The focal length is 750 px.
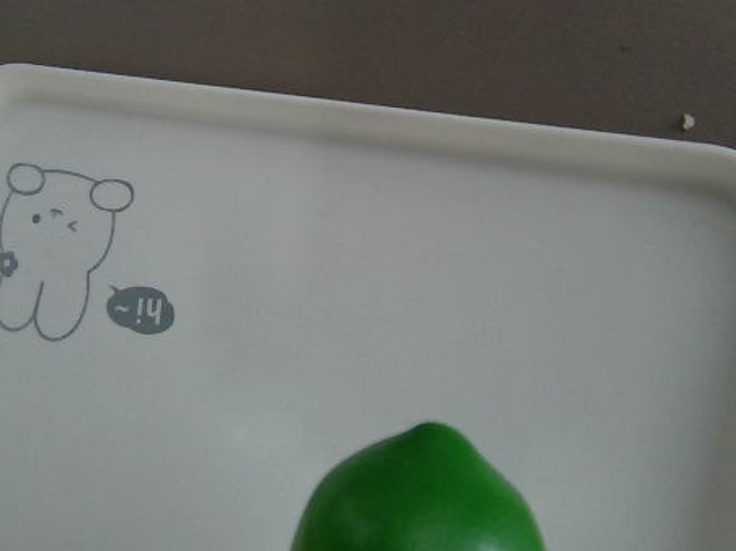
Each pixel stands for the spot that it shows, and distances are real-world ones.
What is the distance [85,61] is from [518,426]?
20.9 centimetres

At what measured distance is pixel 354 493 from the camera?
13.1 cm

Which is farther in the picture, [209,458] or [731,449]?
[209,458]

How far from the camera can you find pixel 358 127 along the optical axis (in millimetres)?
244

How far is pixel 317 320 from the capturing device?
0.800 feet

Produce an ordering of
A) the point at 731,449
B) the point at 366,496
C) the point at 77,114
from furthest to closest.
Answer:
1. the point at 77,114
2. the point at 731,449
3. the point at 366,496

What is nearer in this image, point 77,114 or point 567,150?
point 567,150

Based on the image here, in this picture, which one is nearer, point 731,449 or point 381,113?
point 731,449

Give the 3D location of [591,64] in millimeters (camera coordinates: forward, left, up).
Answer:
(227, -67, 64)

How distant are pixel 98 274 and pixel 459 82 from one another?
14.5 cm

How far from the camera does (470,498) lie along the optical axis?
127mm

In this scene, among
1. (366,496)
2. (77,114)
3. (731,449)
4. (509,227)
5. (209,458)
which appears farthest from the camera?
(77,114)

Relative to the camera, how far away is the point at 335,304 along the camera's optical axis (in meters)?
0.242

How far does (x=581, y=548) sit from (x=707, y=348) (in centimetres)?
6.5

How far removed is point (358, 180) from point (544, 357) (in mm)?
80

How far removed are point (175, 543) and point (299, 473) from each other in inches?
1.98

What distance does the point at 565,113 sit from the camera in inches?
8.98

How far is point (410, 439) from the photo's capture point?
0.453 feet

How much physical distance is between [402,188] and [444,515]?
5.26 inches

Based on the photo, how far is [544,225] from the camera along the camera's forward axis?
224mm

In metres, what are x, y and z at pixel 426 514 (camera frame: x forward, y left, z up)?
(0.124, -0.009, -0.038)

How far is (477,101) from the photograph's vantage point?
0.777 feet

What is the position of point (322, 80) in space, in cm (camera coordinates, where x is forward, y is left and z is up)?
(25.4, 1.6, 6.7)
